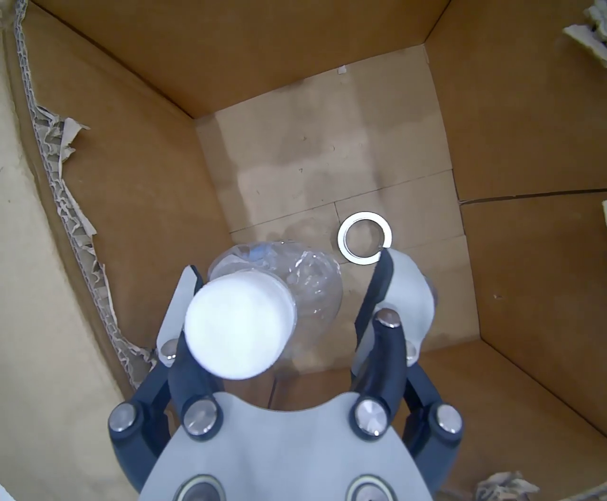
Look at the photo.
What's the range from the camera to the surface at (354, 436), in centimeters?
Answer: 5.9 centimeters
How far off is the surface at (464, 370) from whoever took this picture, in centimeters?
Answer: 20.9 centimeters
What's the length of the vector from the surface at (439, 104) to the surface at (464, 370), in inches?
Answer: 9.9 inches
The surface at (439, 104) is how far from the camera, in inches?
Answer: 8.0 inches
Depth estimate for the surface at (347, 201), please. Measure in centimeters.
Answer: 22.7 centimeters
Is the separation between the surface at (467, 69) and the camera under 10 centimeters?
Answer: Nope
